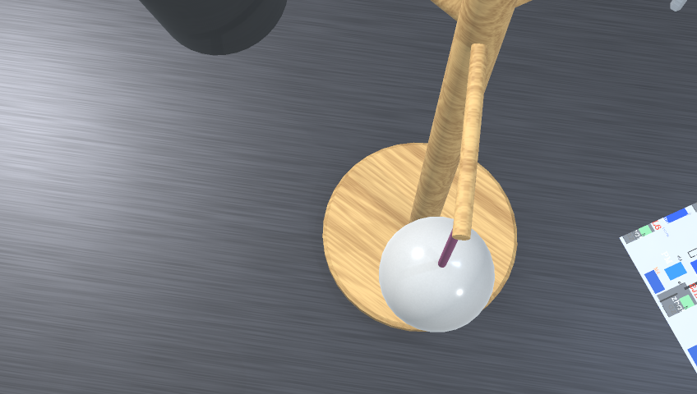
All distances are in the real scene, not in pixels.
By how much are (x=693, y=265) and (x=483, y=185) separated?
17.2cm

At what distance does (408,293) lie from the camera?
38.3cm

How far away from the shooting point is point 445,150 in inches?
17.31

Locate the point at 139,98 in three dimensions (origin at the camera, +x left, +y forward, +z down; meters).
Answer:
(0.173, 0.679, -0.081)

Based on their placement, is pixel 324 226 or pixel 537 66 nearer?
pixel 324 226

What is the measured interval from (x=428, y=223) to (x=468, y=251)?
0.079 ft

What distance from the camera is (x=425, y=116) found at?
0.67 metres

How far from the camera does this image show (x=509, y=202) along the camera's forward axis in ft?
2.09

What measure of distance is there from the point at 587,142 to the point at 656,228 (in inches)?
3.42

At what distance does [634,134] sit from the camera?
66.8cm

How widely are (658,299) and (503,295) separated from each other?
0.387ft

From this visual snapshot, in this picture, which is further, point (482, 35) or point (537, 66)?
point (537, 66)

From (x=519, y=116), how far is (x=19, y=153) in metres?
0.41

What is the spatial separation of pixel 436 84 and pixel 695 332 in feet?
0.92

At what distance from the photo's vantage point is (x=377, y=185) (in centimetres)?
64.0

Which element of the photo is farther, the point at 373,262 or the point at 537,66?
the point at 537,66

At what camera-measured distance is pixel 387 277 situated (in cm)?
39.2

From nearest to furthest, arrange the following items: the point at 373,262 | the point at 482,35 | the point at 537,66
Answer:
the point at 482,35 < the point at 373,262 < the point at 537,66

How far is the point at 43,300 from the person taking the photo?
2.056ft

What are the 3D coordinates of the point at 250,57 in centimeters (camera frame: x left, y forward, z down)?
(8.3, 69.1, -11.8)

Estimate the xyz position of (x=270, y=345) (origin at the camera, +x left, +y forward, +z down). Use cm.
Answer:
(5.9, 61.5, 11.2)

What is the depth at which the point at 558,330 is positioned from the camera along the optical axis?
2.030ft

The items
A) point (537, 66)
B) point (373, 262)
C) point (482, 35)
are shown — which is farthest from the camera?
point (537, 66)
